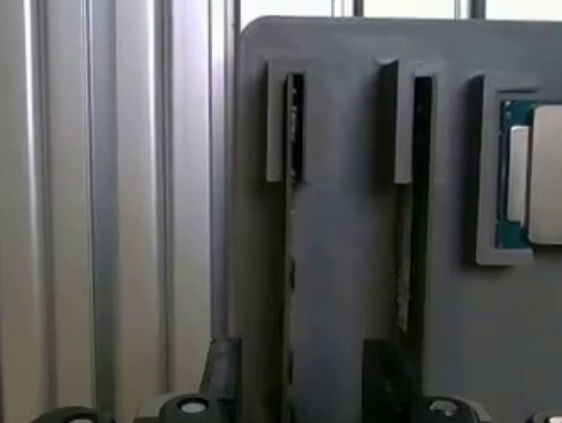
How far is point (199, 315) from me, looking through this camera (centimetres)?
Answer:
Somewhere near 22.3 centimetres.
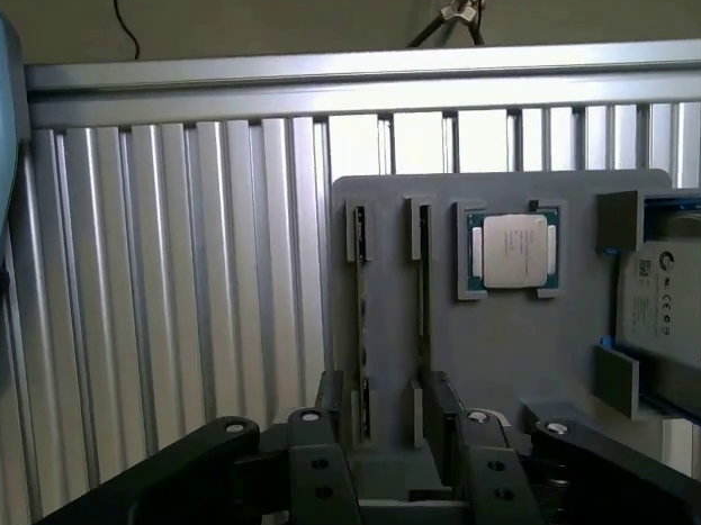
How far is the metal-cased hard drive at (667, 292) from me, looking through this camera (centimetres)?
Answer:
Somewhere near 22.5 centimetres.
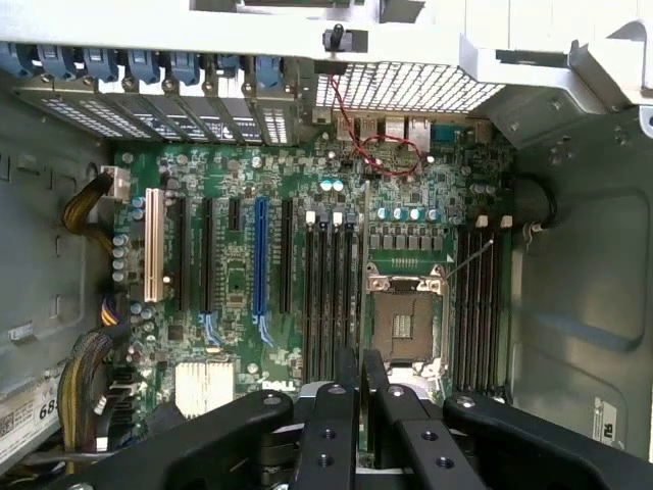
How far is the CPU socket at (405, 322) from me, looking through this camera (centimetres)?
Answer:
Somewhere near 33.1 centimetres.
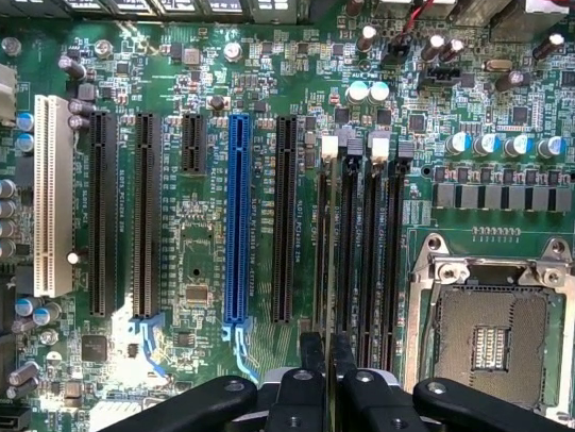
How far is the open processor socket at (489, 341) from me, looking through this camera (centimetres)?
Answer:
Somewhere near 18.8 centimetres.
